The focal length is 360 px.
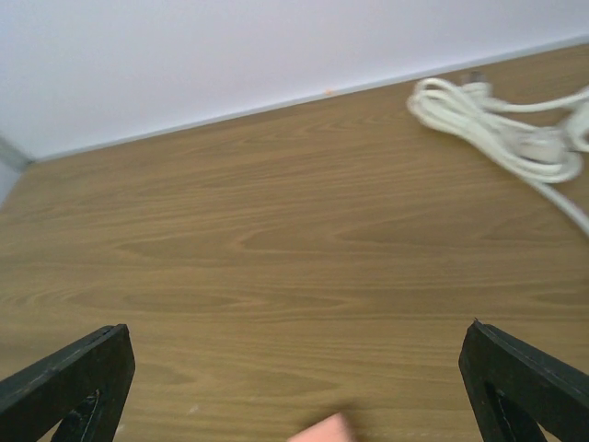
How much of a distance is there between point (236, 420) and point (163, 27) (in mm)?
474

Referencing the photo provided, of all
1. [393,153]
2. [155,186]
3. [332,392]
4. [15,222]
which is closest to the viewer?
[332,392]

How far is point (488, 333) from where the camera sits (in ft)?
0.274

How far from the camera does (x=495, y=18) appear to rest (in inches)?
16.27

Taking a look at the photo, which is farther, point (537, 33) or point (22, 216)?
point (22, 216)

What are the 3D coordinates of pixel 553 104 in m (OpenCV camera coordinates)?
(0.241, -0.111, 0.334)

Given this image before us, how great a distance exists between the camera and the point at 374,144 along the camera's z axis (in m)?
0.419

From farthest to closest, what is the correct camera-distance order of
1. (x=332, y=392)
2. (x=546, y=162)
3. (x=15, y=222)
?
(x=15, y=222), (x=546, y=162), (x=332, y=392)

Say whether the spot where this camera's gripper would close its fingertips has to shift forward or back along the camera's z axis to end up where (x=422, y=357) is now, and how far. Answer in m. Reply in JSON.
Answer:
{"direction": "forward", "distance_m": 0.182}

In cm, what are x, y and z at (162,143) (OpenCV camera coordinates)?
(-21.6, -12.8, 58.0)

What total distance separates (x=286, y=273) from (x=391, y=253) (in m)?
0.104

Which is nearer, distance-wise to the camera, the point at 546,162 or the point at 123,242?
the point at 546,162

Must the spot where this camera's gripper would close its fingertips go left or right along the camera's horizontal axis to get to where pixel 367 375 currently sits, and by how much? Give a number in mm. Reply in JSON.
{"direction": "right", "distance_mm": 56}

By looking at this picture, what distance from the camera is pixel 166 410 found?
1.071ft

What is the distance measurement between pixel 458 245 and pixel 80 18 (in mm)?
544

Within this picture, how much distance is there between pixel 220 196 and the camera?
461 mm

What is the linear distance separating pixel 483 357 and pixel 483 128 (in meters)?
0.326

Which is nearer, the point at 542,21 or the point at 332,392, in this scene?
the point at 332,392

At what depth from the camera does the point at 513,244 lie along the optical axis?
0.988ft

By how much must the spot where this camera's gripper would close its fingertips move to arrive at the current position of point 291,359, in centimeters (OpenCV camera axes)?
(-0.5, 8.6, 21.7)

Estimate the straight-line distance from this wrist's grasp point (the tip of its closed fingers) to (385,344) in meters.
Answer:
0.221

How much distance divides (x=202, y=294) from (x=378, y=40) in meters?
0.373

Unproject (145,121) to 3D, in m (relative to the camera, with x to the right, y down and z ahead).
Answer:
(-0.258, -0.174, 0.615)

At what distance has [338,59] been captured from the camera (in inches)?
18.83

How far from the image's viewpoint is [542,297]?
27.2cm

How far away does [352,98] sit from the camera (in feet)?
1.570

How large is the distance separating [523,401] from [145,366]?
0.366 m
